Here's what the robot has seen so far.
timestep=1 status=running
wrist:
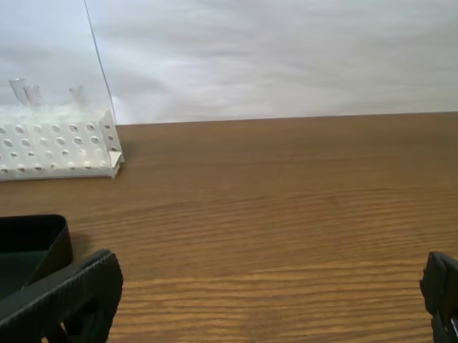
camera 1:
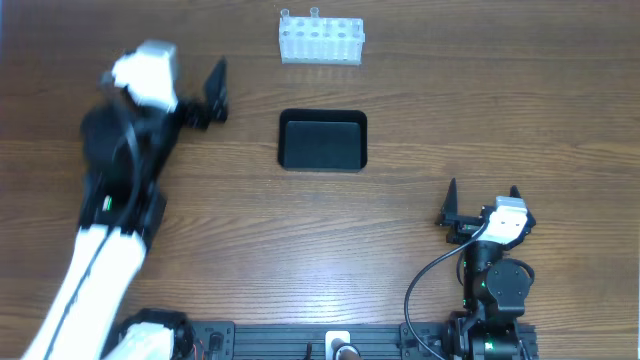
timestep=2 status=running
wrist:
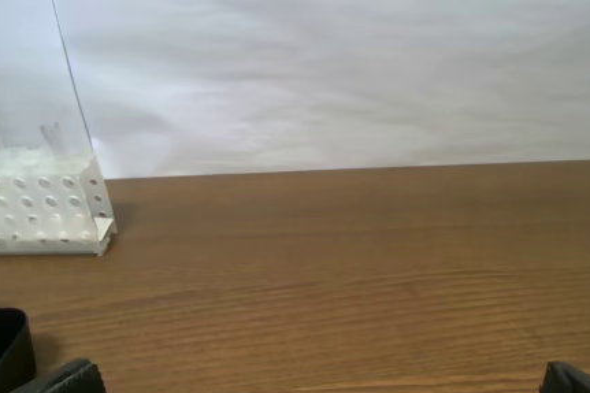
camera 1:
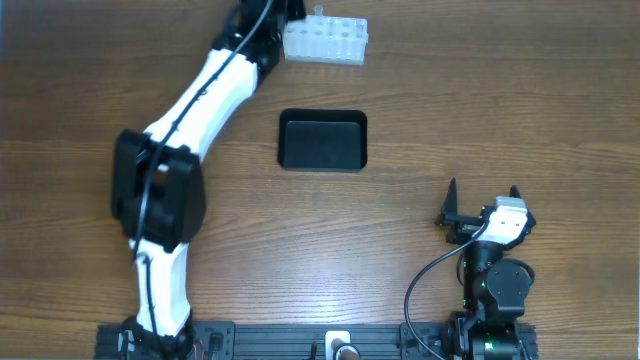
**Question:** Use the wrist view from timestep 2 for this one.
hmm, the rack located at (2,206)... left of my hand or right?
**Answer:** left

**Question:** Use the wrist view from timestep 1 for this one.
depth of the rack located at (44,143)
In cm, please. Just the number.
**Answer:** 40.9

